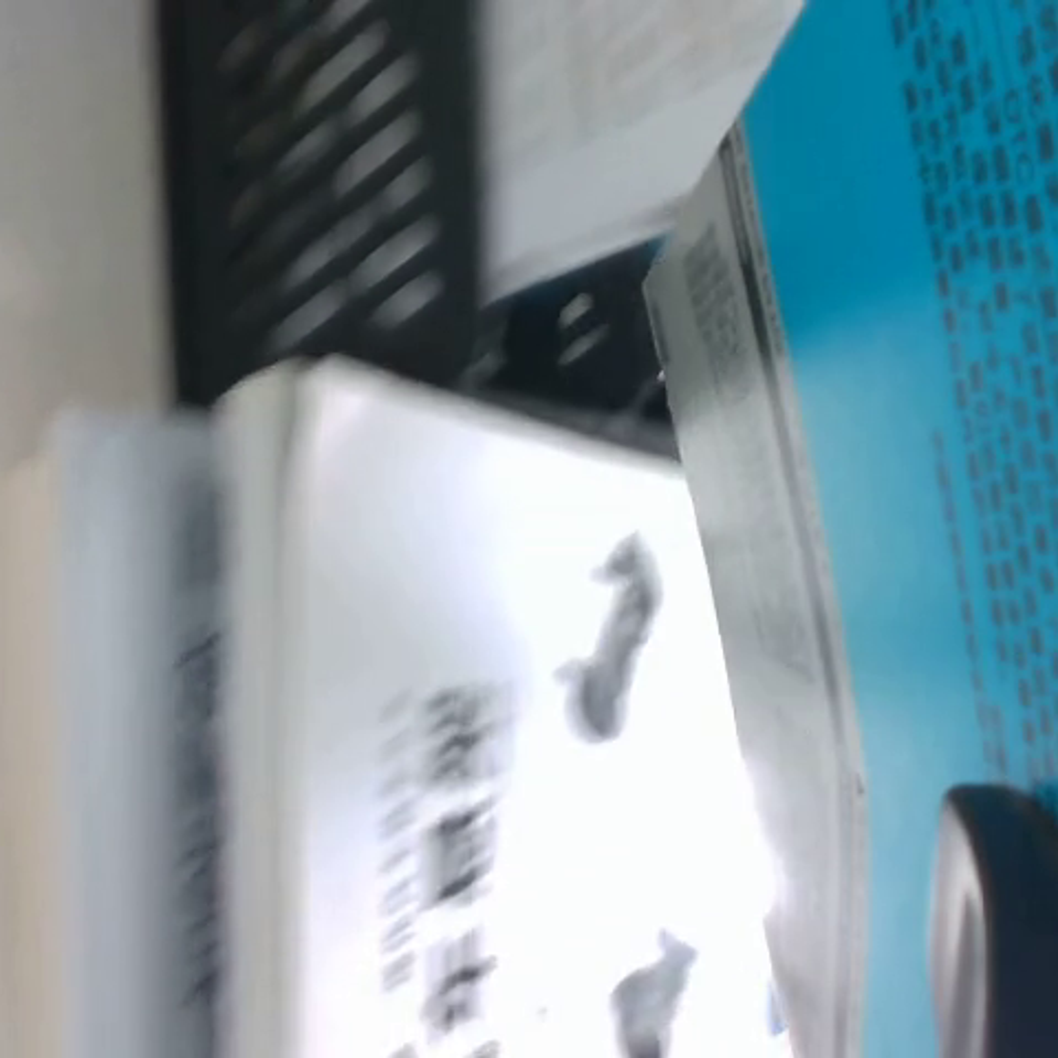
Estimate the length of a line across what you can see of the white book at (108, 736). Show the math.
True size ~ 4.6 cm
Endpoints: (5, 736), (214, 736)
Size in pixels = 214 - 5 = 209 px
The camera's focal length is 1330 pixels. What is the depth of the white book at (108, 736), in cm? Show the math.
Distance = focal length * true size / size in pixels = 1330 * 4.6 / 209 = 29.3 cm
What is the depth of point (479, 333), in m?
0.370
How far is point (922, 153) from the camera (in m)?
0.108
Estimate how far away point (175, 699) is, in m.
0.308
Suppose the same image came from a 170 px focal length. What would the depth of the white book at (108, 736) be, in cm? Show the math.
Distance = focal length * true size / size in pixels = 170 * 4.6 / 209 = 3.7 cm
